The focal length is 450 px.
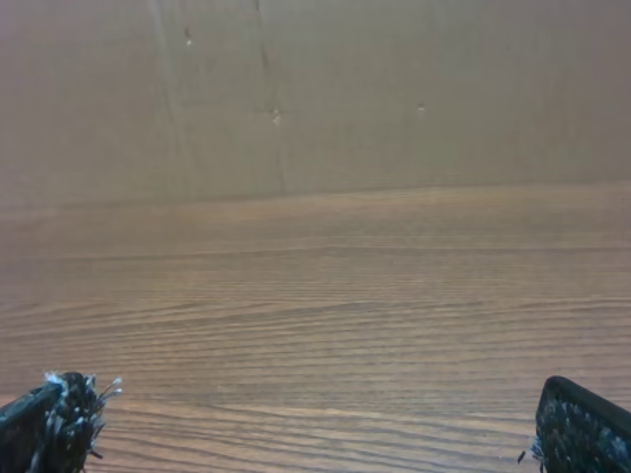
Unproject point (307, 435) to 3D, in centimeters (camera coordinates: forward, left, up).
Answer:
(29.5, 0.5, -13.1)

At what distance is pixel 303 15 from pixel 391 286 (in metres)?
0.346

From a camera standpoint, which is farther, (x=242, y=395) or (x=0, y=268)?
(x=0, y=268)

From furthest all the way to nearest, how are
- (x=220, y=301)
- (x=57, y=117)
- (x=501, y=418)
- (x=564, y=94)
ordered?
(x=57, y=117), (x=564, y=94), (x=220, y=301), (x=501, y=418)

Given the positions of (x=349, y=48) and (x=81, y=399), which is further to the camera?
(x=349, y=48)

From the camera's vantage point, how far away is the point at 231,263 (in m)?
0.502

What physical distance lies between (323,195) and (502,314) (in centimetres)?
32.6

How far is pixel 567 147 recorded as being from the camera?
0.561m

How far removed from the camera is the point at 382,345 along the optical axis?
0.359m

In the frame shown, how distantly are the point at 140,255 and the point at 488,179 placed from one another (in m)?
0.461

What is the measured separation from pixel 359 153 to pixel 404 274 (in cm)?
22.8

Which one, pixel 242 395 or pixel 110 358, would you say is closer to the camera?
pixel 242 395

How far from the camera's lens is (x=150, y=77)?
608 mm

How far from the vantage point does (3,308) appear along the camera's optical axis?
0.482 meters

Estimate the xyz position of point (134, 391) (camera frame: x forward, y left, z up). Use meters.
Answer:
(0.351, 0.142, -0.121)

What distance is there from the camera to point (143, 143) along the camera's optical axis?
2.154 feet

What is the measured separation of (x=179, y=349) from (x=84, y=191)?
1.468 ft

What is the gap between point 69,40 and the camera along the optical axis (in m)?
0.601

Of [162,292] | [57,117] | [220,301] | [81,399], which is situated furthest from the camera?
[57,117]

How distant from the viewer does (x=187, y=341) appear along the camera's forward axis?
1.292 feet

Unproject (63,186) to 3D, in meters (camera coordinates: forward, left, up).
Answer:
(0.716, 0.402, 0.080)

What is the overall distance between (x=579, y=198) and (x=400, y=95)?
0.828ft

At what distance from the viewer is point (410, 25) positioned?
524mm
